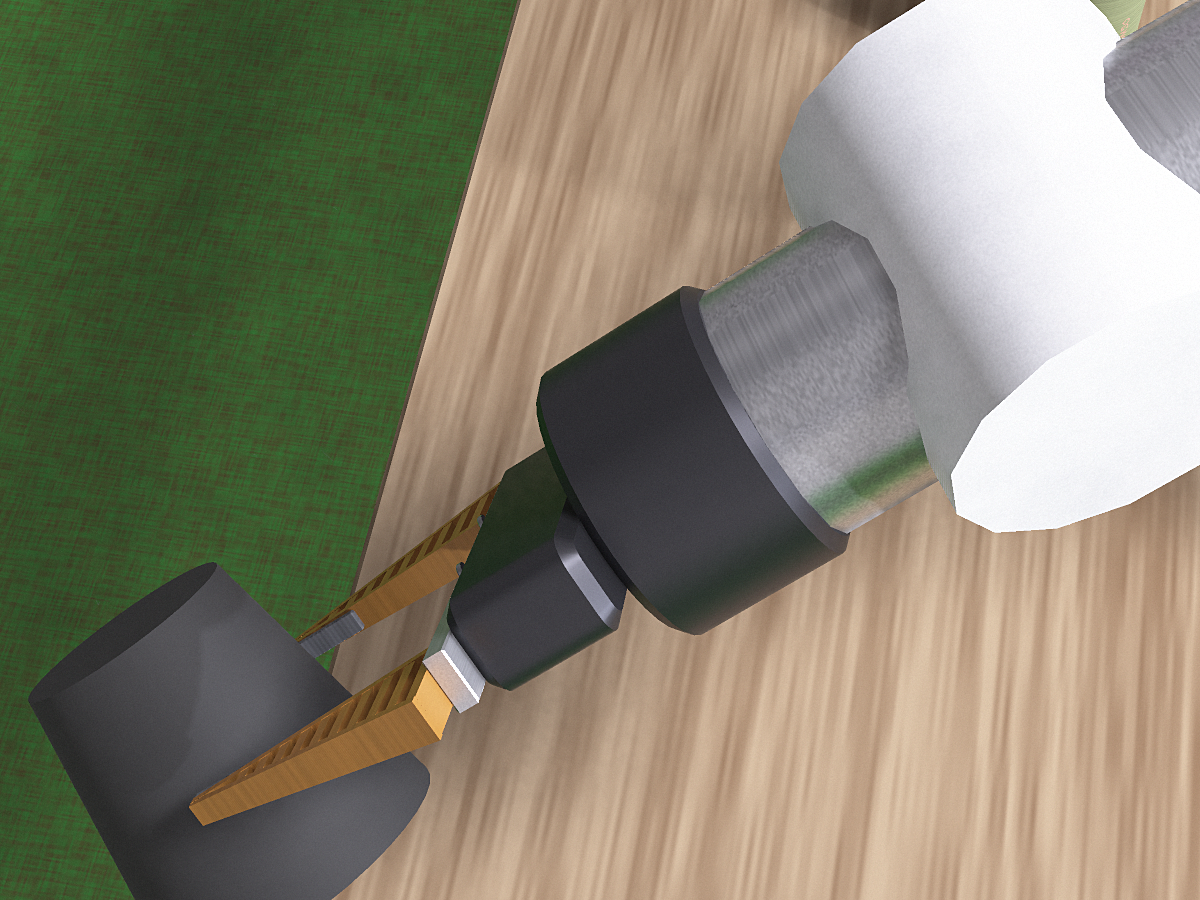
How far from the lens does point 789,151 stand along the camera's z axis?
1.647ft

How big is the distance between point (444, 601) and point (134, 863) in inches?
8.73

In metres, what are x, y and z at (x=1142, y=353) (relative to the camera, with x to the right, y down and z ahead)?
(0.113, -0.020, 0.447)

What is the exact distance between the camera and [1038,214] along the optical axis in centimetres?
44.8

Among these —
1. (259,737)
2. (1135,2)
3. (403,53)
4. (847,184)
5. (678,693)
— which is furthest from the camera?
(403,53)

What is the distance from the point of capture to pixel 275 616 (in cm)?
179.5

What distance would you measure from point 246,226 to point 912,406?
1.62 m

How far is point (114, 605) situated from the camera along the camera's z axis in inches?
70.97

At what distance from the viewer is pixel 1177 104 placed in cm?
45.8

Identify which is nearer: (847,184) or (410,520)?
(847,184)

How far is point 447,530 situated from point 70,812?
1.20 metres

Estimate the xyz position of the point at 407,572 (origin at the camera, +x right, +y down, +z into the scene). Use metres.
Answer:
(-0.052, 0.033, 0.578)

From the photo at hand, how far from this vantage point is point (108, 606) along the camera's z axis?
1.80 metres

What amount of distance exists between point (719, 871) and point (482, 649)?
0.23 meters

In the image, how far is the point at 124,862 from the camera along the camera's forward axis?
0.53 m

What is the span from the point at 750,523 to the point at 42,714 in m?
0.18

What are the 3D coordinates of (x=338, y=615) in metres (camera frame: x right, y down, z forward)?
(-0.071, 0.045, 0.584)

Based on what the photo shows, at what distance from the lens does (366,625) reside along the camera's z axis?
23.00 inches

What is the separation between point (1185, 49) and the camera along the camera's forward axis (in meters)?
0.46

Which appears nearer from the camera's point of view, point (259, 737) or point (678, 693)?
point (259, 737)

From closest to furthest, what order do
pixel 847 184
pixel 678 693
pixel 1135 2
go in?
pixel 847 184, pixel 678 693, pixel 1135 2

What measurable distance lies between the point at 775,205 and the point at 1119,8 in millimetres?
149

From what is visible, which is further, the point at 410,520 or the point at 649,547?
the point at 410,520
